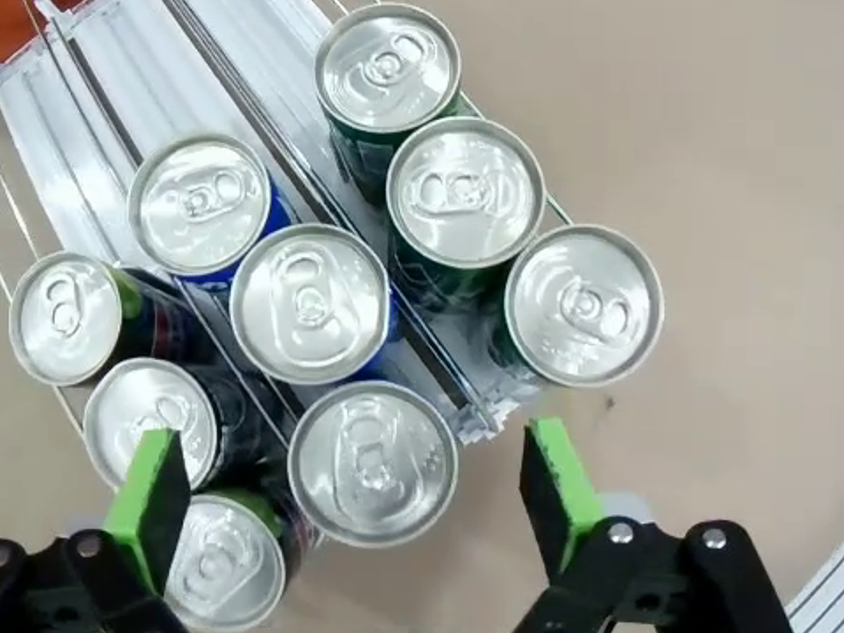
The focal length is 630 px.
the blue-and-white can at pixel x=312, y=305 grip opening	51 mm
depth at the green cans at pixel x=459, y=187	202 mm
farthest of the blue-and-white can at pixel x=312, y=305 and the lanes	The lanes
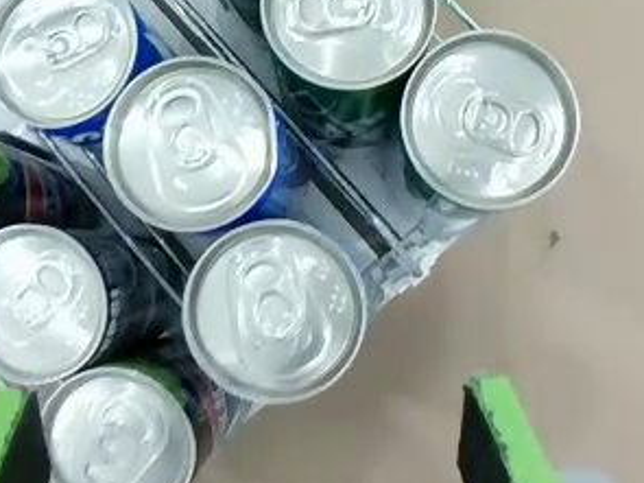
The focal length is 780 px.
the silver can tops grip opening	52 mm
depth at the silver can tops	227 mm
